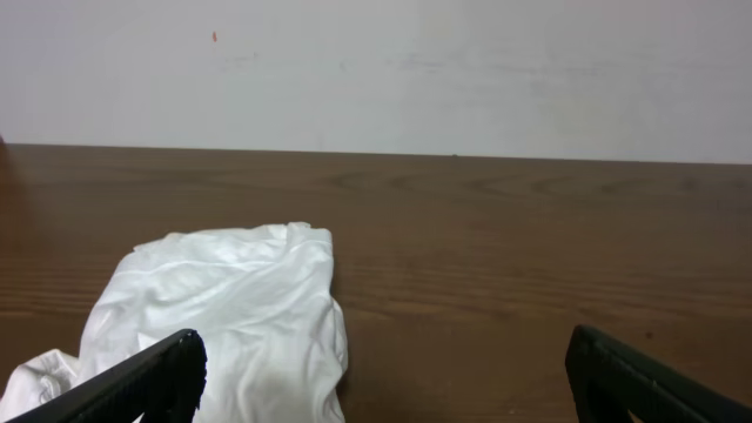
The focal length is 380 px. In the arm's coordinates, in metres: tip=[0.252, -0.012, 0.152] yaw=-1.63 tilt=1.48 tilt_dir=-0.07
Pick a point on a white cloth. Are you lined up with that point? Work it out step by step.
White cloth: pixel (233, 283)
Going straight down, the gripper lands: below the picture
Error right in the picture ≈ -0.101 m
Error up in the picture ≈ 0.154 m
Picture right, in the arm's axes = (cos(yaw), sin(yaw)) = (cos(-1.63), sin(-1.63)) = (-0.059, -0.998)
Picture up, in the arm's axes = (-sin(yaw), cos(yaw)) = (0.998, -0.059)
Move = error right × picture right + error up × picture up = -0.101 × (-0.059, -0.998) + 0.154 × (0.998, -0.059) = (0.160, 0.092) m
Target = tip + move = (0.252, -0.012) + (0.160, 0.092) = (0.412, 0.080) m
Length of the move = √(0.160² + 0.092²) = 0.185 m
Lined up (within 0.02 m)? 0.185 ≥ 0.02, so no
